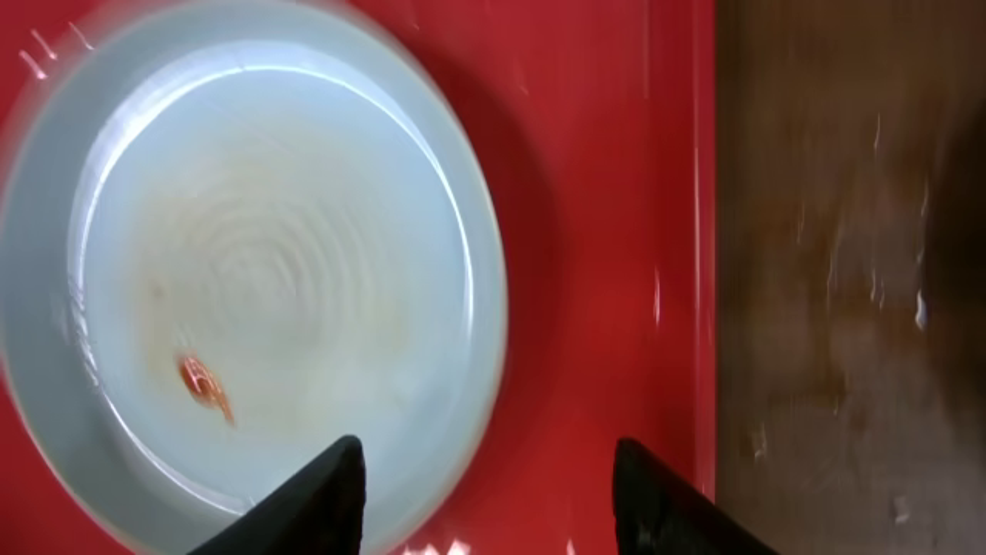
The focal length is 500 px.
Prompt: Compute the lateral displacement of the stained plate at pixel (262,232) from the center of the fingertips. [m] Number only. Positive means right.
Response: -0.075

Prompt: After going 0.1 m forward, am I still short of the stained plate at pixel (262,232)?
Response: No

Prompt: In tool terms, how much left/right and up/down until the tool tip points at the red tray at pixel (617,184)? [m] Number only. Count right and up as positive.
Response: [0.038, 0.034]

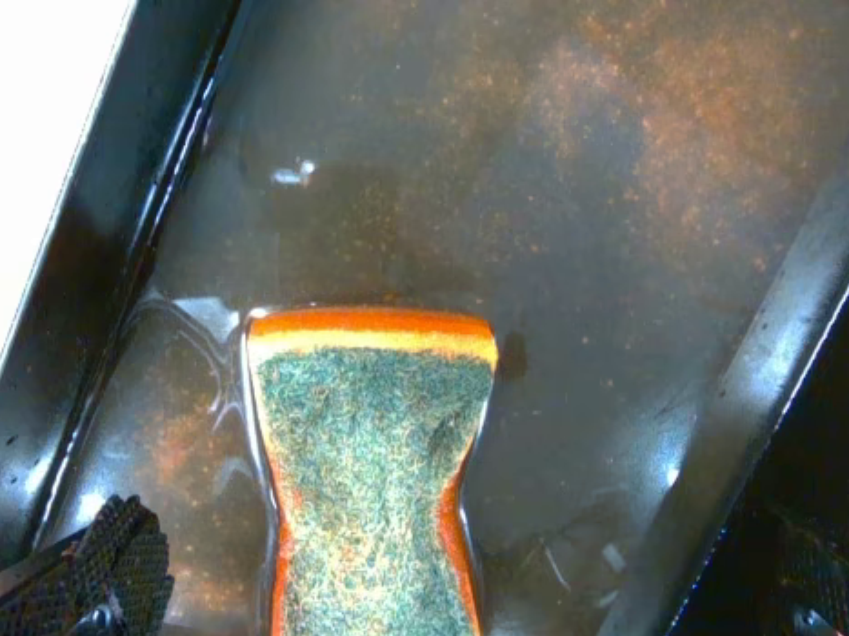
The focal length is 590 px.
Prompt: Compute the lateral displacement of the sponge at pixel (366,453) from the center of the fingertips. [m] Number only. Use signs: + is right.
Response: -0.019

Prompt: After going 0.02 m forward, am I still short of the sponge at pixel (366,453)?
Response: Yes

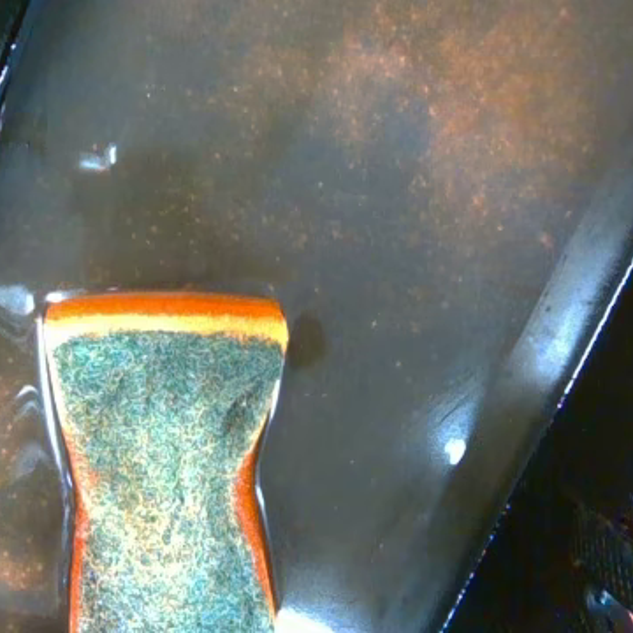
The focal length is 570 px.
Prompt: Compute the lateral displacement of the sponge at pixel (162,459) from the center of the fingertips. [m] Number only. Positive means right.
Response: -0.021

Prompt: After going 0.038 m forward, am I still short of the black tray at pixel (540,264)?
Response: Yes

